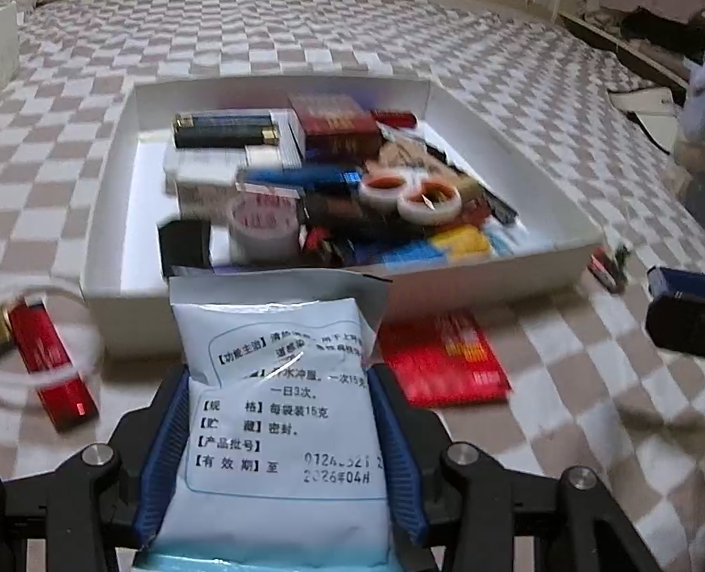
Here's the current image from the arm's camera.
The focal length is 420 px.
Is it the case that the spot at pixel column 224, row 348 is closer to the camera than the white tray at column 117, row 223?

yes

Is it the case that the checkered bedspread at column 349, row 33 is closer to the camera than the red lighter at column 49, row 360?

no

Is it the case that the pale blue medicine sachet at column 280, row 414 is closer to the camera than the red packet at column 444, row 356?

yes

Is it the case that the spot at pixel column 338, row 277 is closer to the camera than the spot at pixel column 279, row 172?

yes

